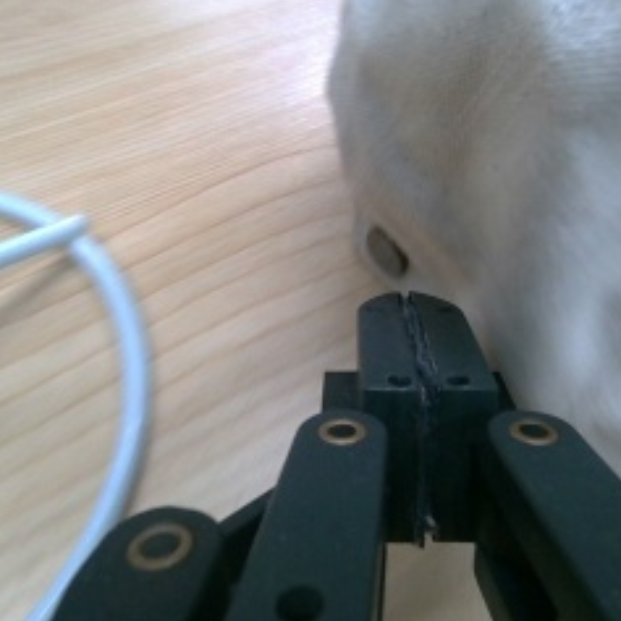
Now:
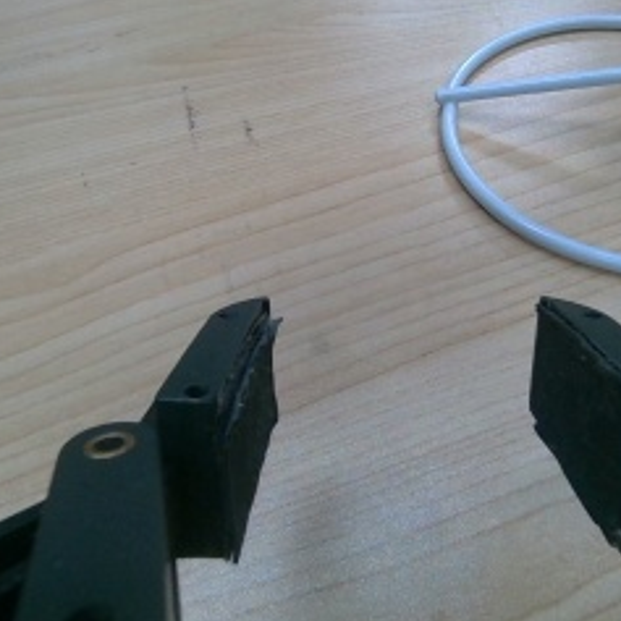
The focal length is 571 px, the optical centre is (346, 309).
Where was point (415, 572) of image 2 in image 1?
out of view
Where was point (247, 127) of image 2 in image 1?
out of view
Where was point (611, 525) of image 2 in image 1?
on the gripper
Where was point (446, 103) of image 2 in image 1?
out of view
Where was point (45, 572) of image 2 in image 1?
on the gripper
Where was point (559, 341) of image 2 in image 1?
on the gripper
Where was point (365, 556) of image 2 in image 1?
out of view
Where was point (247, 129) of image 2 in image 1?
out of view
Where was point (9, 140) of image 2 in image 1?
out of view
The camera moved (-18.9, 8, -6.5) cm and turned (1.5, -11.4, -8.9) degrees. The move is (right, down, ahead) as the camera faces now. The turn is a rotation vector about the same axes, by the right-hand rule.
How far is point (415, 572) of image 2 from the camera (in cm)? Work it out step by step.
Match in image 1: out of view, so can't triangulate
Depth ≈ 13.0 cm
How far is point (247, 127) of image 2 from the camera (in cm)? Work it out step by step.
Match in image 1: out of view, so can't triangulate
Depth ≈ 22.0 cm
